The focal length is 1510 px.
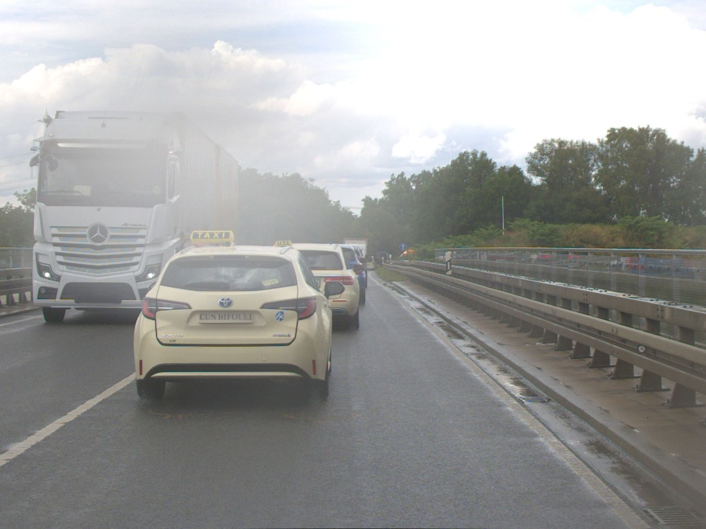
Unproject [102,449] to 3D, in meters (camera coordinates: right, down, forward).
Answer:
(-1.77, 1.30, 10.68)

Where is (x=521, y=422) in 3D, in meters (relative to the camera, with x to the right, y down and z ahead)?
(1.39, 1.29, 12.40)

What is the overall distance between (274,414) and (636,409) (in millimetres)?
3060

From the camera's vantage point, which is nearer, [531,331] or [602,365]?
[602,365]

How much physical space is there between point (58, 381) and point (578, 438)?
21.2 feet

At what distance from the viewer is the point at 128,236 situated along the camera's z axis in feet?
99.8

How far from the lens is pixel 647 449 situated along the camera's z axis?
10194 mm

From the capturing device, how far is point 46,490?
29.6 ft

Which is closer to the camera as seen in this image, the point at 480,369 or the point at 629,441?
the point at 629,441

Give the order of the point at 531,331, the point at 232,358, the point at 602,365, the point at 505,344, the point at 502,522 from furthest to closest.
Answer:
the point at 531,331, the point at 505,344, the point at 602,365, the point at 232,358, the point at 502,522

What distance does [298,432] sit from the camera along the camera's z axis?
11.7 metres

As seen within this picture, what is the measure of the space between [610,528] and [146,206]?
2111 centimetres

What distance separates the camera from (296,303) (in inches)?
509

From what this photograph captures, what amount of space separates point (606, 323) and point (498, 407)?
6.51ft

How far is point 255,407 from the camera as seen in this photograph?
13.4m

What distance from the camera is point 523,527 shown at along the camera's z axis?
26.1 feet

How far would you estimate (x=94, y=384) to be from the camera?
15.3 m

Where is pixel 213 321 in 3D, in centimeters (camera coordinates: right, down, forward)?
(-119, 48, 1286)

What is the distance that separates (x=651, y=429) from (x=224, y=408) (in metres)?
3.86

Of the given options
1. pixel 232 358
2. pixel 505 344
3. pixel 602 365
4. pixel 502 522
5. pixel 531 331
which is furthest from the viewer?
pixel 531 331

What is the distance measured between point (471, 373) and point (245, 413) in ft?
15.2

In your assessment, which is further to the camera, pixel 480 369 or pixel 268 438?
pixel 480 369

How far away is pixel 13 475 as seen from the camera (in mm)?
9630
